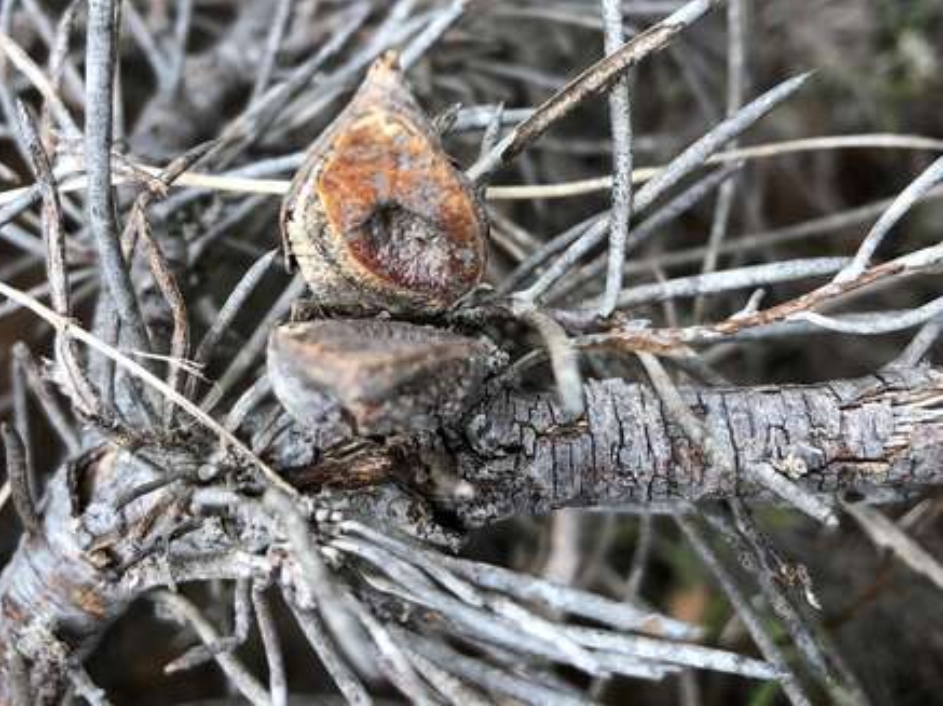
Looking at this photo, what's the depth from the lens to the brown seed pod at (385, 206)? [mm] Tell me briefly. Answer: It's about 141 mm away.
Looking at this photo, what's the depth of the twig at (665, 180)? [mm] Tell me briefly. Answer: It's about 157 mm away.
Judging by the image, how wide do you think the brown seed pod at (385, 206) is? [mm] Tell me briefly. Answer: Something like 17 mm.
